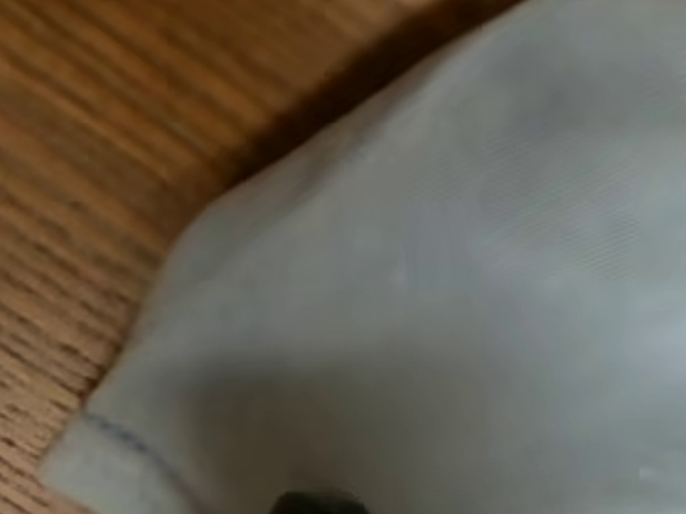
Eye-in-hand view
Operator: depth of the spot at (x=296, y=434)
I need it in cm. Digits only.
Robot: 11.9
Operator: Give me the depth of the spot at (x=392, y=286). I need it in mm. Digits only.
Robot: 114
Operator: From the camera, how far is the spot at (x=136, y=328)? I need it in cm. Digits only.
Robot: 11.7
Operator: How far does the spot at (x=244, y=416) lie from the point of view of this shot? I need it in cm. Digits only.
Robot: 11.8
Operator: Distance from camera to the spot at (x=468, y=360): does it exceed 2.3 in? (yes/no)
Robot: yes
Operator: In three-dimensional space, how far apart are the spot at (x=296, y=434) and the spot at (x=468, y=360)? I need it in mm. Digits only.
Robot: 28
